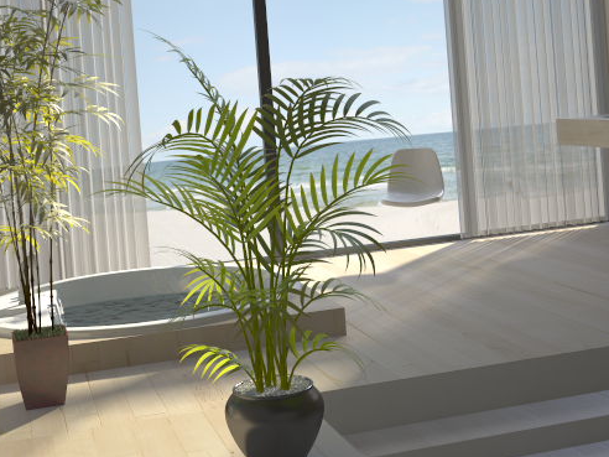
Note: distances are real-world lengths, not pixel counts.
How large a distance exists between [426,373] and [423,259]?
8.56ft

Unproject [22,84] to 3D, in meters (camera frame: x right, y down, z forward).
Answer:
(-1.13, -0.57, 4.37)

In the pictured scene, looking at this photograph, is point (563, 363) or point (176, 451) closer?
point (176, 451)

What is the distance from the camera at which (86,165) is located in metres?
6.66

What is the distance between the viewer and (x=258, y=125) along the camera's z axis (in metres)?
17.4

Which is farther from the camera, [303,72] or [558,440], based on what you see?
[303,72]

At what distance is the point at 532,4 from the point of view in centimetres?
733

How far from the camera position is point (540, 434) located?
4.10 meters

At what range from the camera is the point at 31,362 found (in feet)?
13.7

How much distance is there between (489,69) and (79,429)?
170 inches

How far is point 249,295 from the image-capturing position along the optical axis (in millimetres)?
3093

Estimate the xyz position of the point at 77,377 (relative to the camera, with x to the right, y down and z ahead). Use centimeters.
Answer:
(-94, 60, 465)

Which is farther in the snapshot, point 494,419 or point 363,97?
point 363,97

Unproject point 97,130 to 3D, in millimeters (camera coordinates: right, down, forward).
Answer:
(-1254, -592, 6629)

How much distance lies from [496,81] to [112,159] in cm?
260

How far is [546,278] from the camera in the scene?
596 centimetres

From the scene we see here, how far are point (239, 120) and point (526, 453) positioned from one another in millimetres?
1784

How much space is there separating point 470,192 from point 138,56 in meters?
10.5

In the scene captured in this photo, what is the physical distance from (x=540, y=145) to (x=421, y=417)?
3.64 metres

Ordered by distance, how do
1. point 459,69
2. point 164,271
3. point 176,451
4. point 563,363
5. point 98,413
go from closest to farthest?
point 176,451 < point 98,413 < point 563,363 < point 164,271 < point 459,69

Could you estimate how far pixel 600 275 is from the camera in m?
5.91

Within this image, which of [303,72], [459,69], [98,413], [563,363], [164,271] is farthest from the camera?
[303,72]

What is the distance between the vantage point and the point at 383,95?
17514 mm
